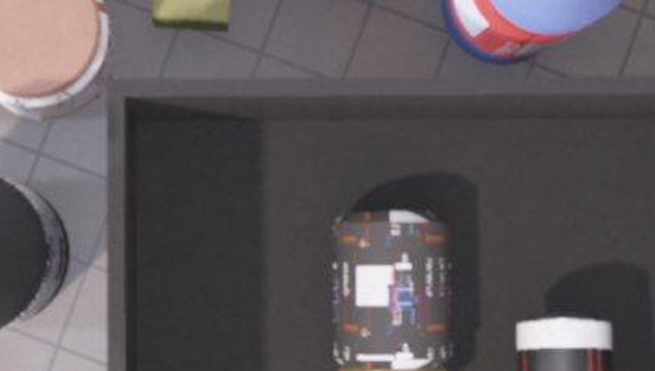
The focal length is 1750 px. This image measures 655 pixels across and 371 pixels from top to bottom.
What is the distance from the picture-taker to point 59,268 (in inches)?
38.97

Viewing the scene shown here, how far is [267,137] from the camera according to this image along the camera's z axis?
1.071 metres

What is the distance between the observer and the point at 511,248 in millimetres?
1079

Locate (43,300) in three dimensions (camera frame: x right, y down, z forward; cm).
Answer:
(-15.9, 6.5, 97.6)

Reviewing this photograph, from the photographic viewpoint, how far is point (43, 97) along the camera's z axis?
947mm

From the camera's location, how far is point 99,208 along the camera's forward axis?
1.064 m

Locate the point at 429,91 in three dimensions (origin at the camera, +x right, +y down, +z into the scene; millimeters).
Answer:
(52, -49, 910)

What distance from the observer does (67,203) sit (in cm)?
106.3

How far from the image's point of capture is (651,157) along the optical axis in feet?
3.568

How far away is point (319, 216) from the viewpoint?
107.1cm
